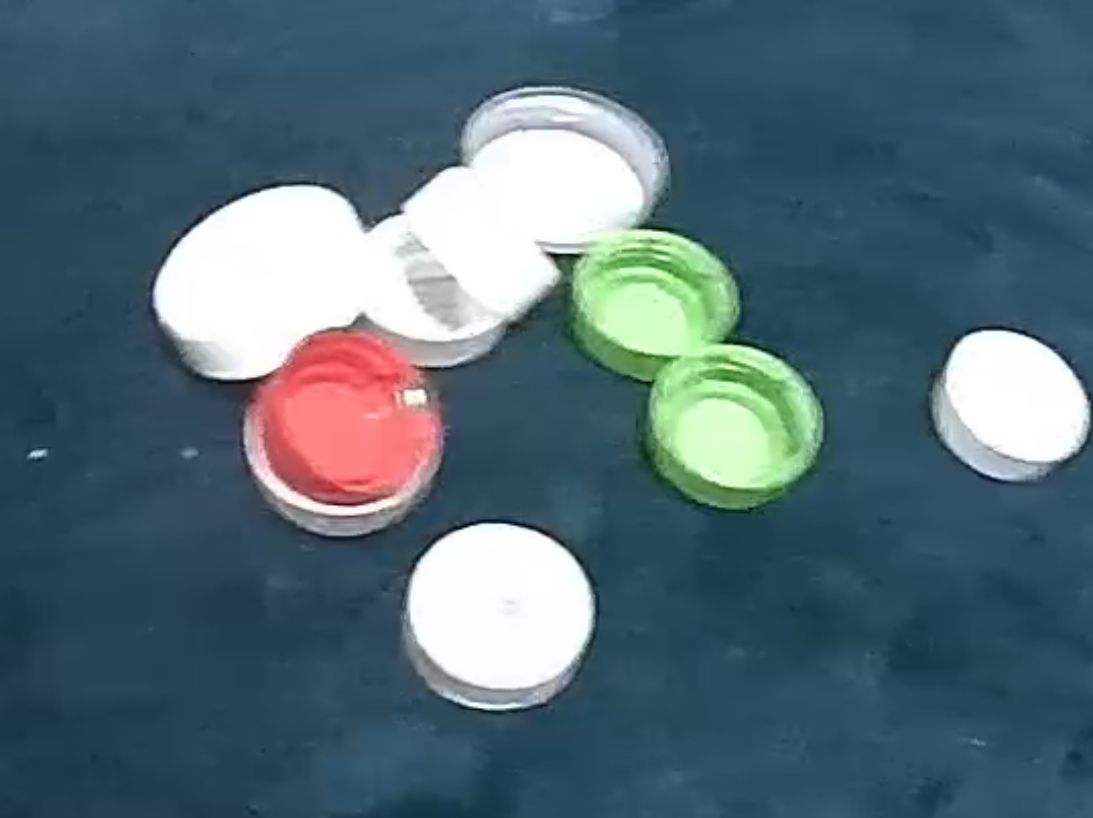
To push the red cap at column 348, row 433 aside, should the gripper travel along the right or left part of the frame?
Left.

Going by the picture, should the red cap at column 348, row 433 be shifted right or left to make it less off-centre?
Right.

